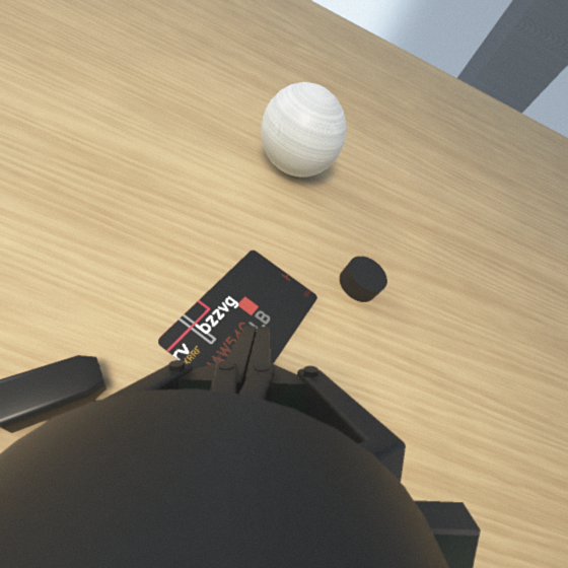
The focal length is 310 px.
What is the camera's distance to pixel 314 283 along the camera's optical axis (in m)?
0.210

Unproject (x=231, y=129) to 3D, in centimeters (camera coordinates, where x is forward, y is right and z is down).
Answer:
(27.7, -4.6, -13.7)

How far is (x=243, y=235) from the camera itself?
8.36 inches

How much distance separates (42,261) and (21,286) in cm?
1.6

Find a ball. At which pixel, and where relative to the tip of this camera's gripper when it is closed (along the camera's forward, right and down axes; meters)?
[303, 129], offset (0.074, 0.026, -0.136)

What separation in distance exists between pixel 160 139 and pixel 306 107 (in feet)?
0.369

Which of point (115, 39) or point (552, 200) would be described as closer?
point (115, 39)

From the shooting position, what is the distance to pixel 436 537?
4.9 centimetres

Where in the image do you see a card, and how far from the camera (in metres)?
(237, 306), 0.179 metres

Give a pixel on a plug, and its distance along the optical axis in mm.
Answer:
(49,392), 117 mm

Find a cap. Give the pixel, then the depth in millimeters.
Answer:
[362, 279], 206 millimeters

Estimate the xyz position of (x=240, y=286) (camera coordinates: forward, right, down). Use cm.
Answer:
(18.8, -2.6, 0.2)

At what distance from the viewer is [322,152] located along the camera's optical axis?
22.9 cm

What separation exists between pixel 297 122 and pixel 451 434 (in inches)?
8.66

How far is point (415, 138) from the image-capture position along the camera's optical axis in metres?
0.403

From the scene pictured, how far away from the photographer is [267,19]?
465 mm

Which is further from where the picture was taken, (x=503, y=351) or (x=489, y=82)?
(x=489, y=82)

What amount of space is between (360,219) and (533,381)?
175 mm

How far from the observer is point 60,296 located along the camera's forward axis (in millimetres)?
151

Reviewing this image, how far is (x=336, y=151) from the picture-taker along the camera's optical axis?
9.34 inches

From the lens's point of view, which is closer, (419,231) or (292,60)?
(419,231)
